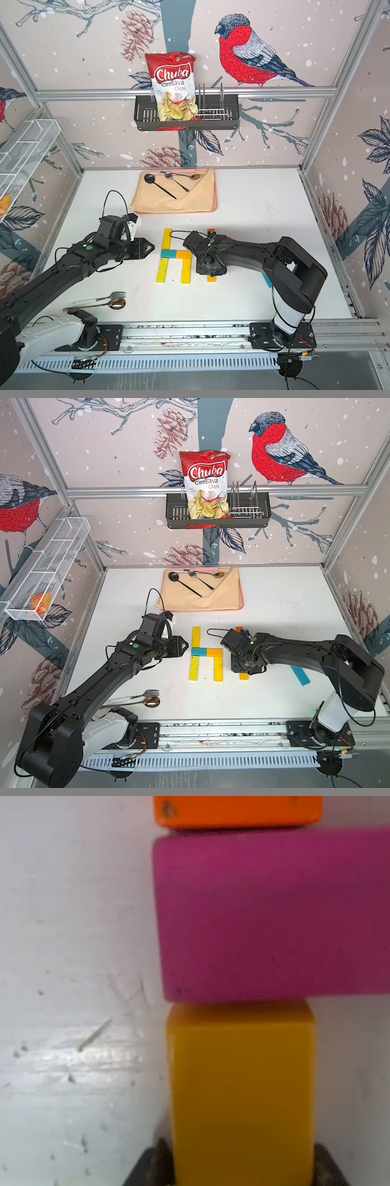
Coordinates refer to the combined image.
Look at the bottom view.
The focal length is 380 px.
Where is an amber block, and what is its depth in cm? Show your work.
Position in the image: (242, 1083)
Endpoints: (173, 1146), (313, 1146)
Apparent span = 313 − 173 = 140 px
True span ≈ 2.8 cm
Distance = focal length × true span / apparent span = 380 × 2.8 / 140 = 7.6 cm
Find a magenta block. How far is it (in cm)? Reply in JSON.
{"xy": [325, 913], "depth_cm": 6.8}
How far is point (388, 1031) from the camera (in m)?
0.088
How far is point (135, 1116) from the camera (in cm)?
9.3
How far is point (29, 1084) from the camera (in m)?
0.091
